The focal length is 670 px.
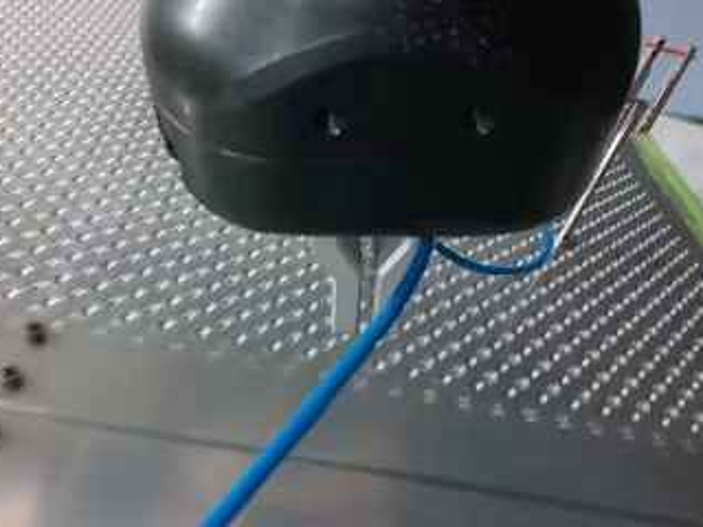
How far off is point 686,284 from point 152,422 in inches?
17.71

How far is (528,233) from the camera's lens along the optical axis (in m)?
0.552

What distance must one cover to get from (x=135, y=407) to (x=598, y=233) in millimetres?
434

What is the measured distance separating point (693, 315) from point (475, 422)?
25.6 cm

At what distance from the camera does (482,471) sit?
1.096 feet

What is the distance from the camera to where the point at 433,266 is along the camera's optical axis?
474mm

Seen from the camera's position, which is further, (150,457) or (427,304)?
(427,304)

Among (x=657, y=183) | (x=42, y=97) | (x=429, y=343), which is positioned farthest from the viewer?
(x=657, y=183)

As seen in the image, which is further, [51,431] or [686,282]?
[686,282]

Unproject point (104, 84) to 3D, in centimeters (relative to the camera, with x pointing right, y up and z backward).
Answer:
(-20.6, 14.9, -55.3)

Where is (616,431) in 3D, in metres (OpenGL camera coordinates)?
(0.151, -0.096, -0.387)

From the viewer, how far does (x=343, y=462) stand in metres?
0.313

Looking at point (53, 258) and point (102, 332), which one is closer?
point (102, 332)

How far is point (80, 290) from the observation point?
0.353 metres

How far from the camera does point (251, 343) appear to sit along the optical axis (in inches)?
14.09

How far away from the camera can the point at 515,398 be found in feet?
1.266

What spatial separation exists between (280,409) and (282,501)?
0.172ft

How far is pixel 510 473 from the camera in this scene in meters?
0.339

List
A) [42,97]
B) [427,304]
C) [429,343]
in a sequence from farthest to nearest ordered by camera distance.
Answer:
[42,97]
[427,304]
[429,343]

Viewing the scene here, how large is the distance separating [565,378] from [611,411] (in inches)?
1.23

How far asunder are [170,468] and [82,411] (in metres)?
0.049

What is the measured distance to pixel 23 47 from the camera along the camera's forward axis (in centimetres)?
56.4

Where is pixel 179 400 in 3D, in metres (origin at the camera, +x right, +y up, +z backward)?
(-0.082, -0.065, -0.313)
